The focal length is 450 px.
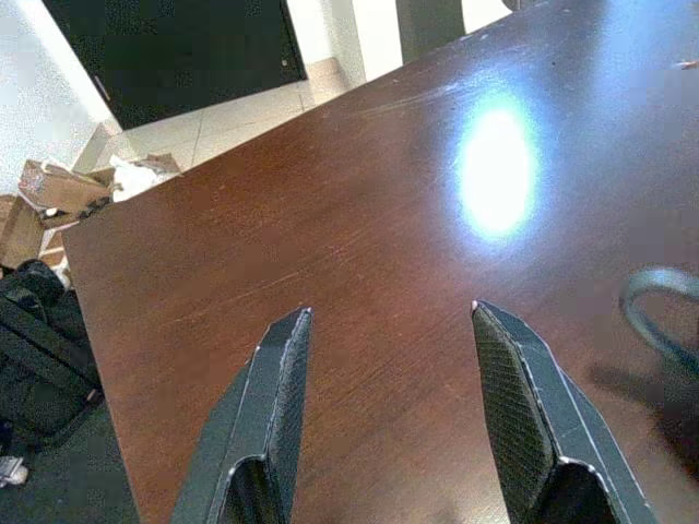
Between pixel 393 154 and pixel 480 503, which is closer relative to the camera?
pixel 480 503

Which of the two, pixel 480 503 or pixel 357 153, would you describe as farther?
pixel 357 153

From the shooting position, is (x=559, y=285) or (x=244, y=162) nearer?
(x=559, y=285)

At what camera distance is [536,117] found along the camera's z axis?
39.8 cm

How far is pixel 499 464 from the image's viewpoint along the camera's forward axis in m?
0.088

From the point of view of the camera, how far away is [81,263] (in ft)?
1.177

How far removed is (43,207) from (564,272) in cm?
135.2

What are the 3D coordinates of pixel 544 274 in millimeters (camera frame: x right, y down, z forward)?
(115, 11, 266)

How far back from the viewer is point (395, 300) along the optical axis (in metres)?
0.275

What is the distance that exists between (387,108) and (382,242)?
0.210 metres

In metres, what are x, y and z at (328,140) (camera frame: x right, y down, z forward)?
(-0.025, -0.116, 0.440)

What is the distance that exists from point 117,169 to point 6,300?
554mm

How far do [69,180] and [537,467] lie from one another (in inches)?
55.46

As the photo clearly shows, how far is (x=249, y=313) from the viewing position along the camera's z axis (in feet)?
0.927

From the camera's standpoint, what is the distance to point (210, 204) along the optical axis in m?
0.380

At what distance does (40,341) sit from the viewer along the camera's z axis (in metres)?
0.858

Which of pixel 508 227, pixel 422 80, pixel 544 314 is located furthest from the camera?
pixel 422 80

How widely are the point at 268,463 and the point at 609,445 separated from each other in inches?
2.03

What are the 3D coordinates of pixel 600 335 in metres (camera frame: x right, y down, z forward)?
(0.128, 0.041, 0.229)

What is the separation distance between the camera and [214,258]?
325 millimetres

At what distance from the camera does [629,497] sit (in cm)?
6.0

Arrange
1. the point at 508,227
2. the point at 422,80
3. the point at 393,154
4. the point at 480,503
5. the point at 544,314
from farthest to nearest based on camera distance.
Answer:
the point at 422,80
the point at 393,154
the point at 508,227
the point at 544,314
the point at 480,503

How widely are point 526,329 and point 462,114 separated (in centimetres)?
37.8
